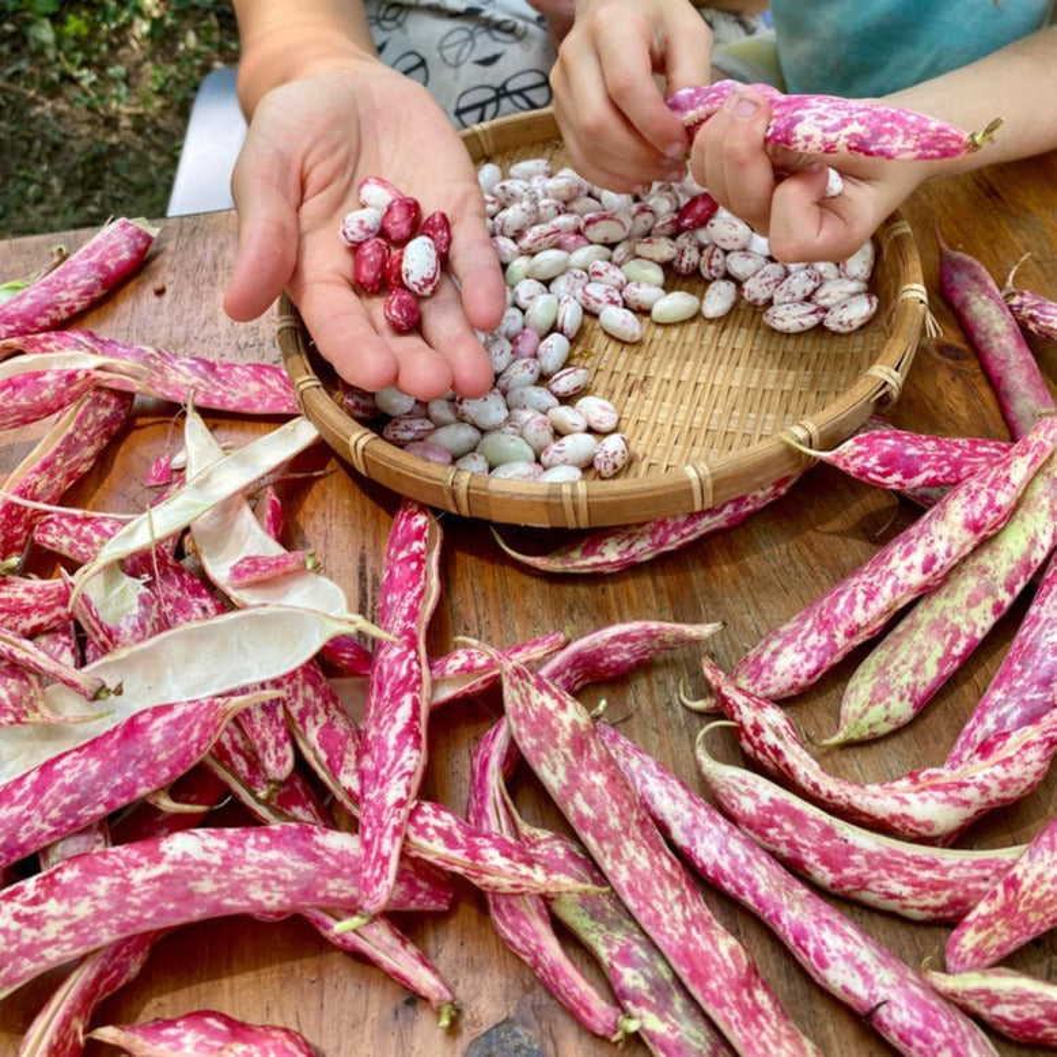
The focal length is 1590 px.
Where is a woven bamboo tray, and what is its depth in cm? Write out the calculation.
Pixel: (663, 393)
Edge pixels: (321, 431), (913, 355)
Span in the image = sqrt((913 - 321)^2 + (431 - 355)^2) = 597 px
Real span: about 22.0 cm
Distance = focal length * real span / span in the image = 1590 * 22.0 / 597 = 58.6 cm
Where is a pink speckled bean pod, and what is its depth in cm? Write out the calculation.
Pixel: (396, 700)
Edge pixels: (375, 912), (416, 504)
Span in the image = sqrt((416 - 375)^2 + (912 - 504)^2) = 410 px
Real span: about 12.8 cm
Distance = focal length * real span / span in the image = 1590 * 12.8 / 410 = 49.6 cm
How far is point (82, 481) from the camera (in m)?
0.606
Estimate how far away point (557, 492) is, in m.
0.523
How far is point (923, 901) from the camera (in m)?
0.467
